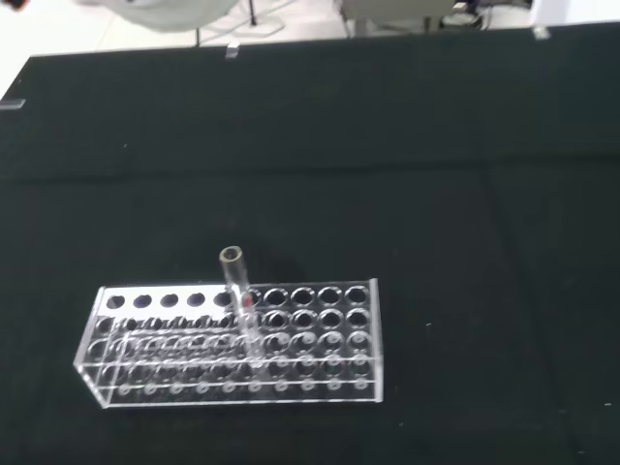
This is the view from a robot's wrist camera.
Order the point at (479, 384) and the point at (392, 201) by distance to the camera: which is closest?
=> The point at (479, 384) is in front.
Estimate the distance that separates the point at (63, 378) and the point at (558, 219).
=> approx 21.0 inches
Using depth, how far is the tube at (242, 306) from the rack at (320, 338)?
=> I get 3.1 inches.
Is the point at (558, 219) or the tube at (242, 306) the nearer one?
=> The closer one is the tube at (242, 306).
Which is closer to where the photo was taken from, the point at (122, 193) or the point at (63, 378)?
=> The point at (63, 378) sits closer.
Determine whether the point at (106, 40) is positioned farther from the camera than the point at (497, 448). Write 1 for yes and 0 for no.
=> 1
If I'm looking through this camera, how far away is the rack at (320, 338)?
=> I'd say 20.2 inches.
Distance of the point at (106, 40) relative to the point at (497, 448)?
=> That's roughly 94.7 inches.
